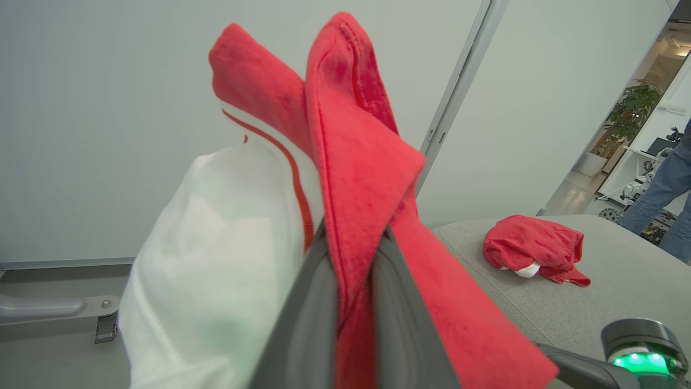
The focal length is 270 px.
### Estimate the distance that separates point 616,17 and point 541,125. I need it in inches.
16.3 in

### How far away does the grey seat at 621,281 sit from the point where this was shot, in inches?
20.5 in

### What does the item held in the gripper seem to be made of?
Fabric

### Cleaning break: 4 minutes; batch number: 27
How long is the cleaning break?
4 minutes

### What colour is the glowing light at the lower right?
Green

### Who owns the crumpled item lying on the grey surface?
The photo doesn't show who owns it, so I can't tell.

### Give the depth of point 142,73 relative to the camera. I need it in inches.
16.1 in

